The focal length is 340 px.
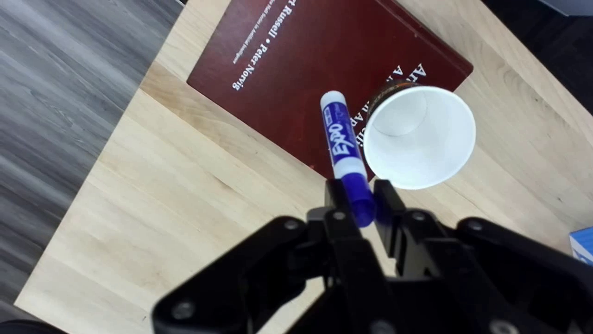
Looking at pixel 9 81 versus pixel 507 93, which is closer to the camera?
pixel 507 93

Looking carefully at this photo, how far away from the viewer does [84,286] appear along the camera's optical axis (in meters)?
0.56

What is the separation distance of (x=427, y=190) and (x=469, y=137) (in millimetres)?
193

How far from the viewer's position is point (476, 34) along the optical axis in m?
0.37

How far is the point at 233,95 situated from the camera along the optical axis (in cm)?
38.2

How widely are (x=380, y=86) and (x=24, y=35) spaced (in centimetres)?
150.9

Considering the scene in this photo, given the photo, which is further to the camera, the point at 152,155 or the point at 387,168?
the point at 152,155

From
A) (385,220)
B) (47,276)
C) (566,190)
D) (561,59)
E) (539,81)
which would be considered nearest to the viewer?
(385,220)

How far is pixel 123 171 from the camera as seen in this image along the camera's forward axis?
0.47 metres

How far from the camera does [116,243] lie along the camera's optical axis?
524 millimetres

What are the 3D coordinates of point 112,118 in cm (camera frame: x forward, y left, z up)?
(139.8, 76.4, 20.4)

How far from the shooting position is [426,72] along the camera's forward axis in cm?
35.6

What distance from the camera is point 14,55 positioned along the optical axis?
131.9 centimetres

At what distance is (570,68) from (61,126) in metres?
1.97

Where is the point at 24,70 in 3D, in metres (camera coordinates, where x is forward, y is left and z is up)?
(1.340, 1.079, 0.382)

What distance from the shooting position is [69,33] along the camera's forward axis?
126.7 centimetres

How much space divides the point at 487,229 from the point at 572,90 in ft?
4.82

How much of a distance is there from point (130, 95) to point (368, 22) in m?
1.26

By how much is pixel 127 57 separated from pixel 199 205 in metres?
1.06

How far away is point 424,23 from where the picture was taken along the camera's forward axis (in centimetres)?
37.2

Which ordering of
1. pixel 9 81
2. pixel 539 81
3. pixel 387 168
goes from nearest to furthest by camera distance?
pixel 387 168 < pixel 539 81 < pixel 9 81

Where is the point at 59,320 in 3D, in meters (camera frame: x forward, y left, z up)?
(0.598, 0.419, -0.268)

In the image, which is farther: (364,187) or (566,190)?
(566,190)
